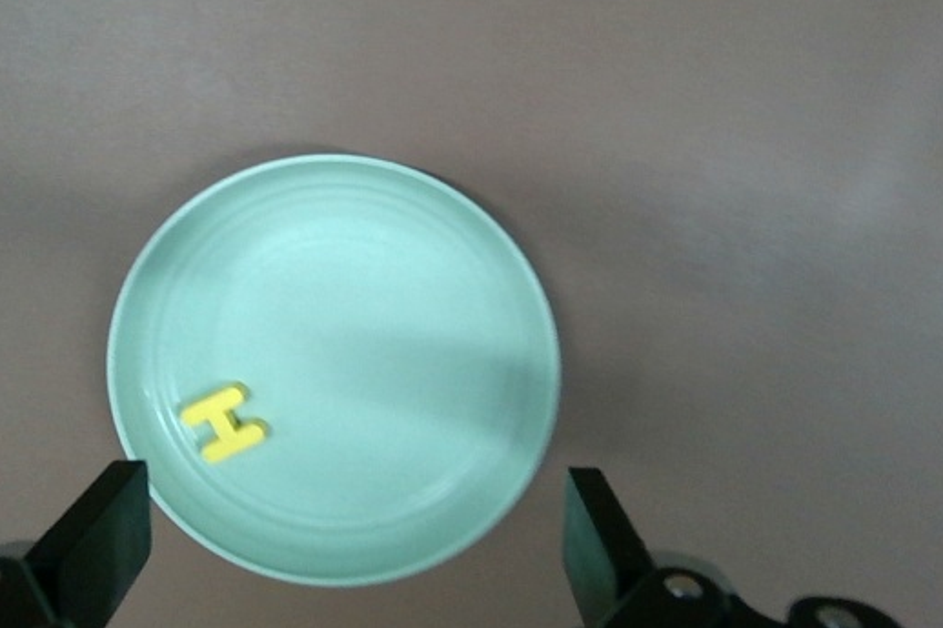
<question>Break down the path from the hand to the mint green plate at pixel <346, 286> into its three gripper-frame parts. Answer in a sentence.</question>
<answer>I'd say 0.6 inches to the left, 0.9 inches up and 6.6 inches forward.</answer>
